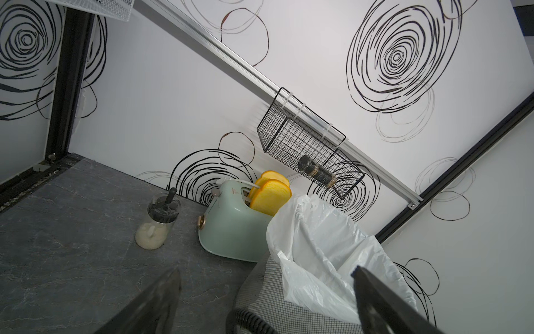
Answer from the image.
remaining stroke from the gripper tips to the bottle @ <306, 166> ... 13.7 inches
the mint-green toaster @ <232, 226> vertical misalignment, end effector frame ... down by 9.2 inches
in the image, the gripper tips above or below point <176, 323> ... above
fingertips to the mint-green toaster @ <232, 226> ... 14.8 inches
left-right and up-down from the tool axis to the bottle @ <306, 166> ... right by 4.0 inches; down by 4.4 inches
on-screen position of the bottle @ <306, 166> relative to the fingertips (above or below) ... above
